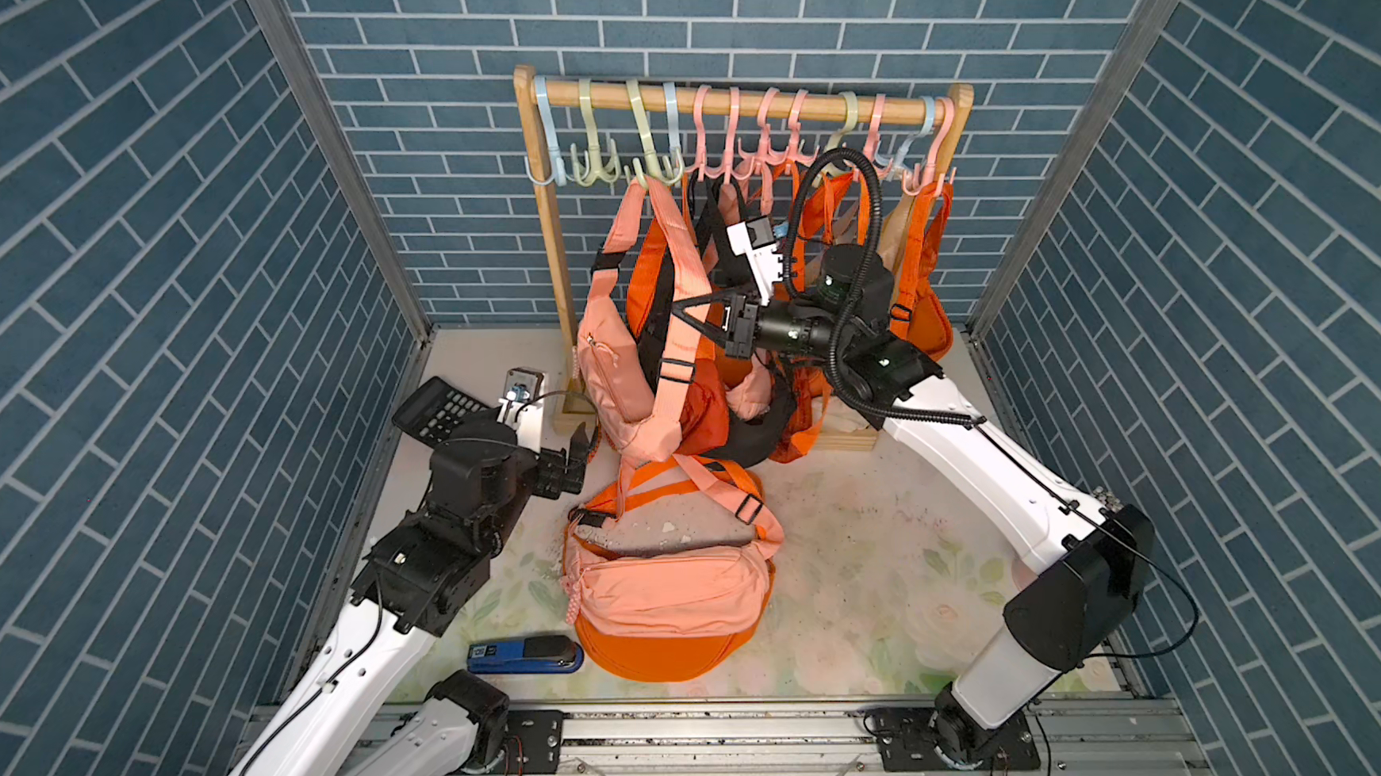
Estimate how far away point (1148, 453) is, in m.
0.827
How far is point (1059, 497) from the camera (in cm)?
47.2
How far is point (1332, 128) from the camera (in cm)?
59.3
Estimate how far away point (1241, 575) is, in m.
0.692
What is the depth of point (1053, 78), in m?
0.881
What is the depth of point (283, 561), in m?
0.830
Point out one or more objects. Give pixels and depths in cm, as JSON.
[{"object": "black desk calculator", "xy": [439, 412], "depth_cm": 106.2}, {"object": "blue black stapler", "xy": [483, 654], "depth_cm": 78.8}, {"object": "aluminium base rail", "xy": [991, 770], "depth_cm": 73.0}]
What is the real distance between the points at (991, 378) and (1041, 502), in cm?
84.2
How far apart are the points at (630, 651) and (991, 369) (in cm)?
93.3
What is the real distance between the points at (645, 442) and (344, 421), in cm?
57.4
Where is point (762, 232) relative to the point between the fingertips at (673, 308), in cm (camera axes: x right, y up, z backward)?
9.2, 7.1, 6.4
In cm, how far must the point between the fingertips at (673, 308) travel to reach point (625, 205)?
16.3
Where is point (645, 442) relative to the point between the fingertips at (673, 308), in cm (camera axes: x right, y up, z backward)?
-3.7, -16.2, -8.3
